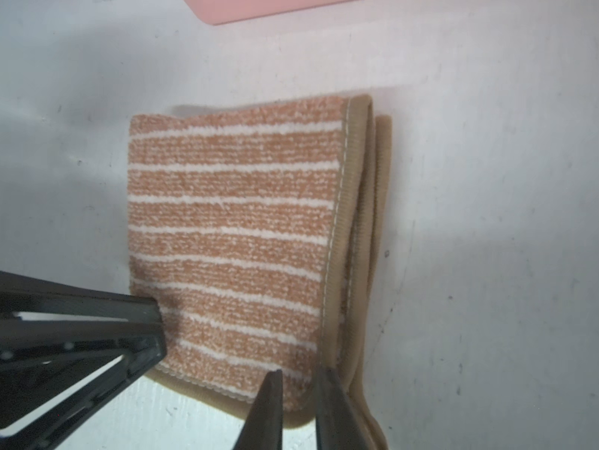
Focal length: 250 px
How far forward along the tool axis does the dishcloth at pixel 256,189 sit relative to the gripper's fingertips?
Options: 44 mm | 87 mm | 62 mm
44 mm
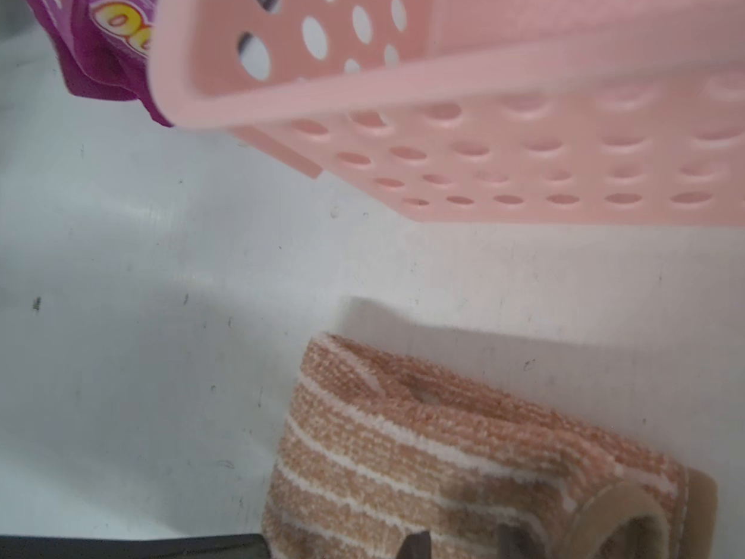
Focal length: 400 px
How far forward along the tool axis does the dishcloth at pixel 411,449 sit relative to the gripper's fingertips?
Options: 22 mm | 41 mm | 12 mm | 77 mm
22 mm
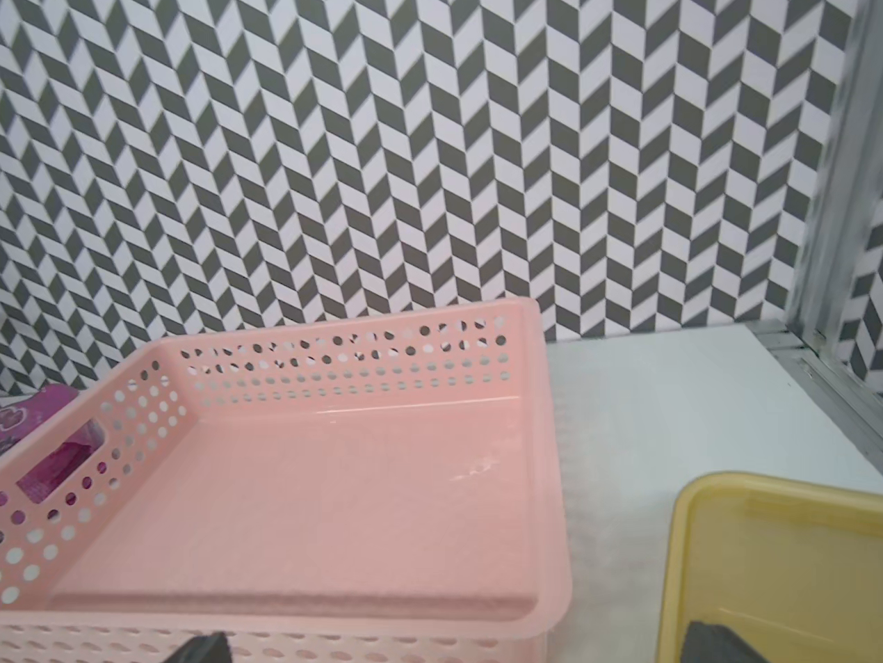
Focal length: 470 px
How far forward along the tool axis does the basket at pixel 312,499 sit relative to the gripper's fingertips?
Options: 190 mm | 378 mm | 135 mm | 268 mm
190 mm
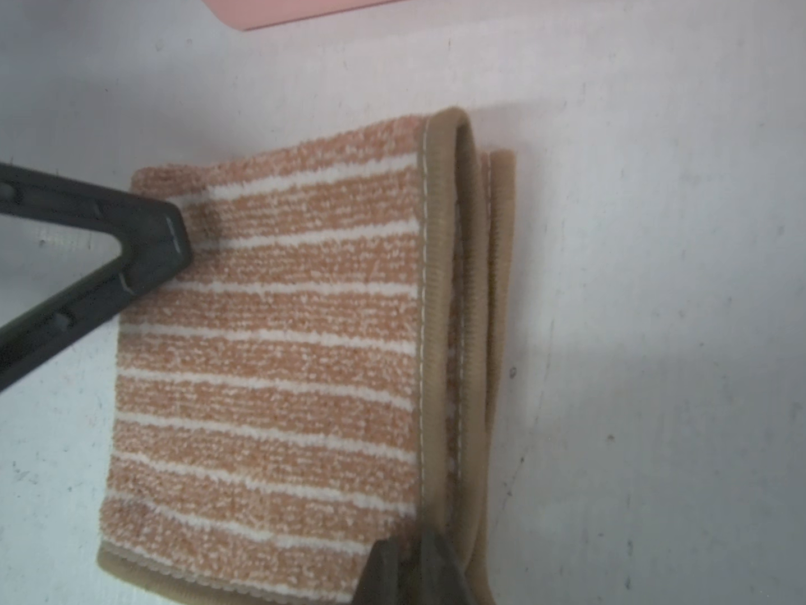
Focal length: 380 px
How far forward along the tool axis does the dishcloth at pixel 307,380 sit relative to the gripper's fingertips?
26 mm
